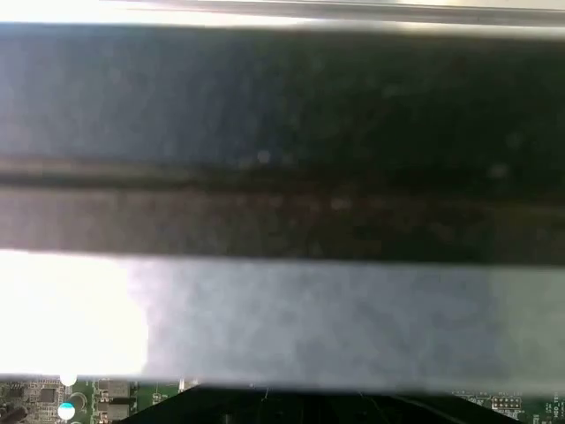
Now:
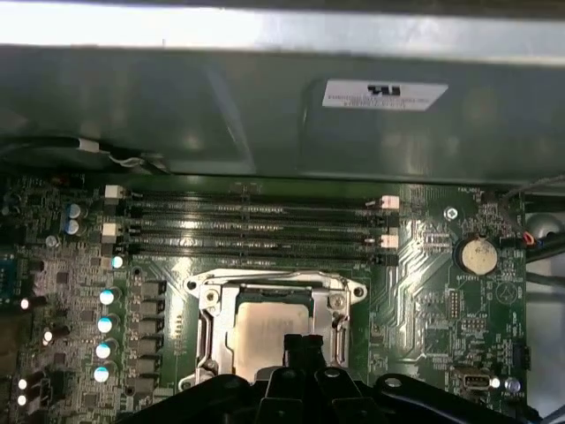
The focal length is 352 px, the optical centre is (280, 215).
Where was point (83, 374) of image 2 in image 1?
out of view
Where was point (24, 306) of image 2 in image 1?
out of view
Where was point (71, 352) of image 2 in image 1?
out of view
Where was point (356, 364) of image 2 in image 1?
out of view
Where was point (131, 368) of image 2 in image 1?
out of view
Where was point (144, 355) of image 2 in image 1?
out of view
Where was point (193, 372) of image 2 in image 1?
out of view
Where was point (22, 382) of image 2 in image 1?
out of view
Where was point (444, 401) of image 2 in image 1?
on the gripper
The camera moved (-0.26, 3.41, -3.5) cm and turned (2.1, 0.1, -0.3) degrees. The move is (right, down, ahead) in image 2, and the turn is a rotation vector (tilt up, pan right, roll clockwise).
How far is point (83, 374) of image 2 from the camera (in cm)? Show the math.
Same point in image 1: out of view, so can't triangulate
Depth ≈ 19.4 cm
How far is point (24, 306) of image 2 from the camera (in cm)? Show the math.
Same point in image 1: out of view, so can't triangulate
Depth ≈ 18.5 cm
